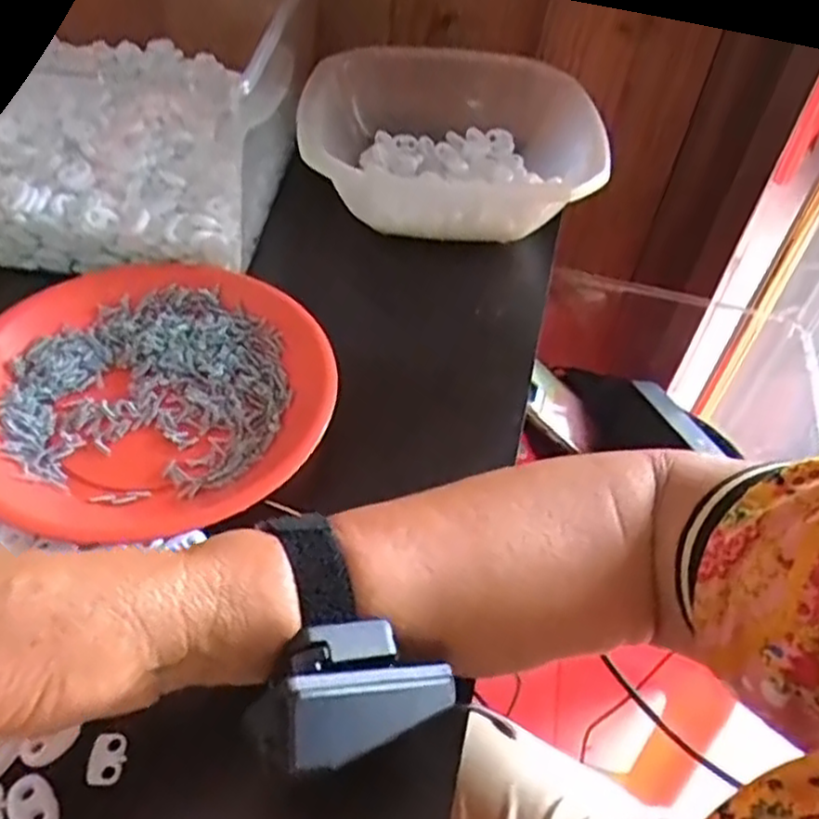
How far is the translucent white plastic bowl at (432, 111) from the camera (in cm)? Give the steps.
Opposite edges: (296, 137), (610, 152)
True size: about 22.4 cm
Size in pixels = sqrt((610 - 296)^2 + (152 - 137)^2) = 314 px
Focal length: about 730 px
Distance from the camera = focal length * true size / size in pixels = 730 * 22.4 / 314 = 52.1 cm
